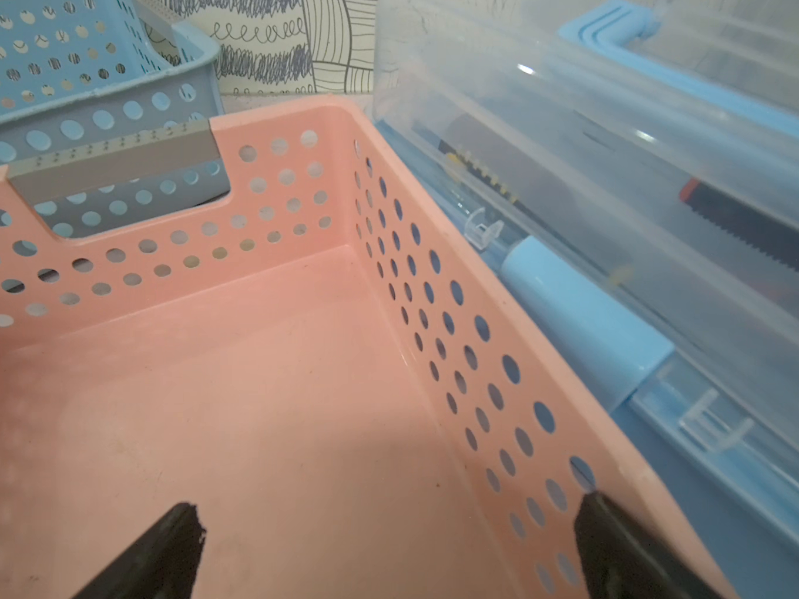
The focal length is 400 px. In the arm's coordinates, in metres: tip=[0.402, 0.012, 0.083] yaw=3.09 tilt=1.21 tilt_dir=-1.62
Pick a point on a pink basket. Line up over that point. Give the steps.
Pink basket: pixel (274, 356)
Going straight down, the gripper lands at: (387, 574)
Gap right in the picture ≈ -0.056 m
Gap up in the picture ≈ 0.085 m
Picture right, in the arm's axes = (cos(yaw), sin(yaw)) = (cos(3.09), sin(3.09)) = (-0.999, 0.052)
Picture up, in the arm's axes = (-sin(yaw), cos(yaw)) = (-0.052, -0.999)
Move = gap right * picture right + gap up * picture up = -0.056 * (-0.999, 0.052) + 0.085 * (-0.052, -0.999) = (0.052, -0.088) m
Target = tip + move = (0.402, 0.012) + (0.052, -0.088) = (0.454, -0.076) m
Length of the move = sqrt(0.052^2 + (-0.088)^2) = 0.102 m
Lined up already (within 0.02 m)? 0.102 >= 0.02, so no
